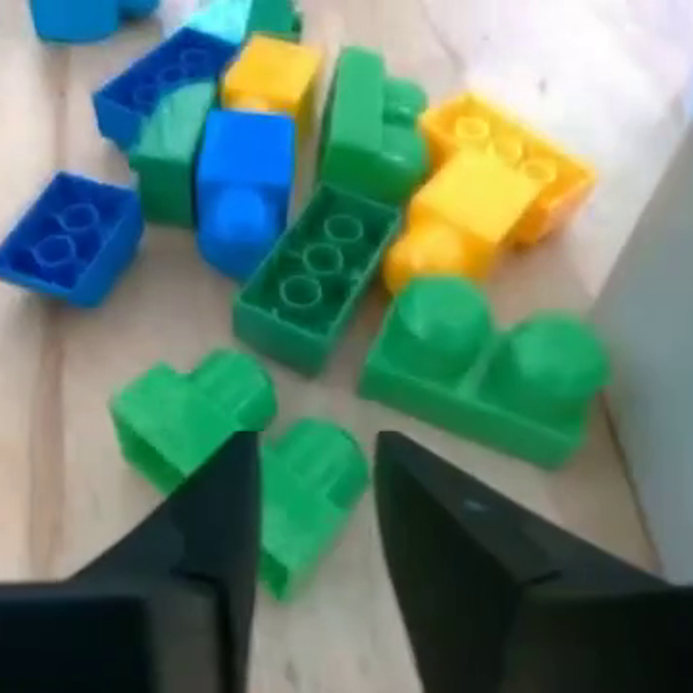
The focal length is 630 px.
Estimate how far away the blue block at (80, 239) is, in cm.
20.1
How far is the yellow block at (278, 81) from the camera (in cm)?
25.2
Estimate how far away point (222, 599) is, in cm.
6.0
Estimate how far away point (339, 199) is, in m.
0.215
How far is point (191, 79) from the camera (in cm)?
25.1
